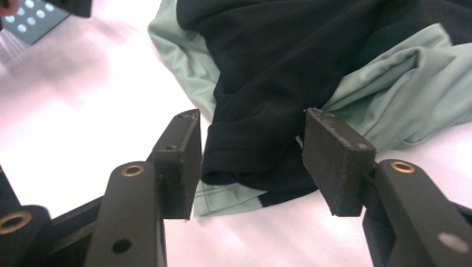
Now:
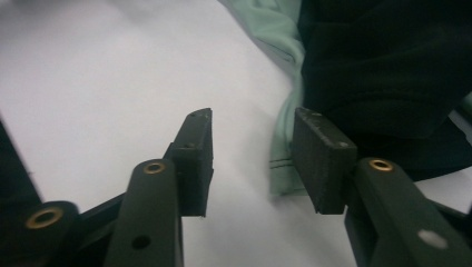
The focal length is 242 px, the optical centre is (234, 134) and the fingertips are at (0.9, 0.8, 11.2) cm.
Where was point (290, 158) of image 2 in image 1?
[207, 189]
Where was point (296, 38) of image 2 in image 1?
[213, 102]
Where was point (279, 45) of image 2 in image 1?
[202, 106]
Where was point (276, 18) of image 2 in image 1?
[204, 84]
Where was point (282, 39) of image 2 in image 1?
[203, 103]
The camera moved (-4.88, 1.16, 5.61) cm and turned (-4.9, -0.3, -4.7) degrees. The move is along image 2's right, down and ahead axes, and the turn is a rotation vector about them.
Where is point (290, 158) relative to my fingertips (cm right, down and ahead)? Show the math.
Same point in image 1: (207, 189)
Lens distortion: small
With the camera's turn undone = (207, 189) rotated by (4.9, 0.3, 4.7) degrees = (205, 165)
Disparity in x = 205 - 290 = -85 px
Pixels from centre = 205 - 234 = -29 px
Depth = (focal length × move right - pixels from centre × move ahead) / disparity = (242 × (-4.88) - (-29) × 5.61) / (-85) = (-1180.96 - (-162.69)) / (-85) = -1018.27 / (-85) = 12.0 cm
Right of the camera = (x - centre x) × depth / focal length = (290 - 234) × 12.0 / 242 = 2.8 cm
Down from the camera = (y - centre y) × depth / focal length = (158 - 134) × 12.0 / 242 = 1.2 cm
Offset = (right, down, depth) - fingertips = (2.8, 1.2, 12.0) - (0.9, 0.8, 11.2) = (1.9, 0.4, 0.8) cm
Between the fingers? maybe
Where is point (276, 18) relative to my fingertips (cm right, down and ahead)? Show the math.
Same point in image 1: (204, 84)
Lens distortion: small
With the camera's turn undone = (204, 84) rotated by (4.9, 0.3, 4.7) degrees = (210, 60)
Disparity in x = 210 - 276 = -66 px
Pixels from centre = 210 - 234 = -24 px
Depth = (focal length × move right - pixels from centre × move ahead) / disparity = (242 × (-4.88) - (-24) × 5.61) / (-66) = (-1180.96 - (-134.64)) / (-66) = -1046.32 / (-66) = 15.9 cm
Right of the camera = (x - centre x) × depth / focal length = (276 - 234) × 15.9 / 242 = 2.8 cm
Down from the camera = (y - centre y) × depth / focal length = (18 - 134) × 15.9 / 242 = -7.6 cm
Offset = (right, down, depth) - fingertips = (2.8, -7.6, 15.9) - (0.9, 0.8, 11.2) = (1.9, -8.4, 4.7) cm
Between the fingers? no
